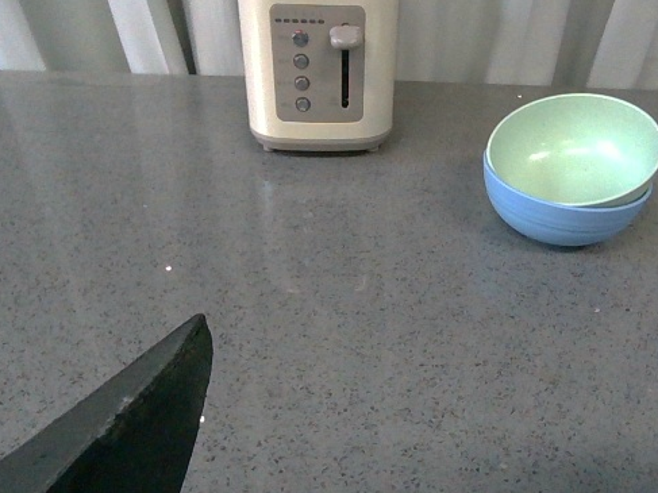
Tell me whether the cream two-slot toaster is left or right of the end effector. Left.
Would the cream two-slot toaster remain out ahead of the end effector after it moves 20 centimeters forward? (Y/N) Y.
